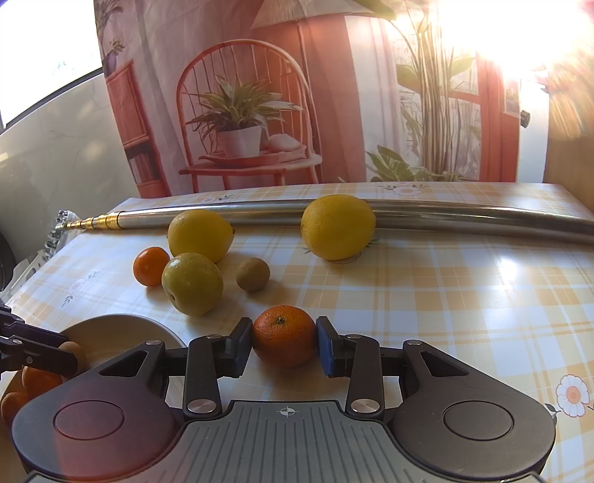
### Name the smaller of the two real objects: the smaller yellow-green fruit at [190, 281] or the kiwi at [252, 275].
kiwi

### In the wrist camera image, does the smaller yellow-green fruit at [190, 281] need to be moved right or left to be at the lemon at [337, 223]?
right

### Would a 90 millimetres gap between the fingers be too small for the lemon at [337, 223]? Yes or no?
No

